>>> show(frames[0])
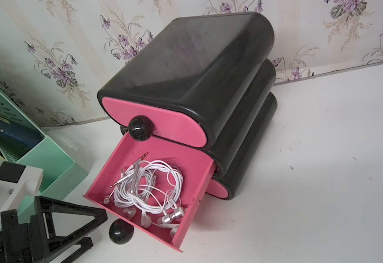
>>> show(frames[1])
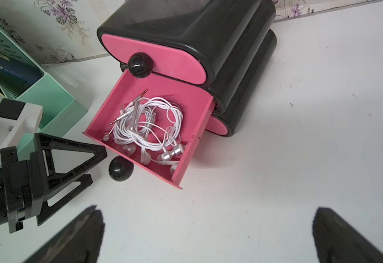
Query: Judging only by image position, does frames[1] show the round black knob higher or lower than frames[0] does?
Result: higher
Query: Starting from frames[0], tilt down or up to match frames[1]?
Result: down
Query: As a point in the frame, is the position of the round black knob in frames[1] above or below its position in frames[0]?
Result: above
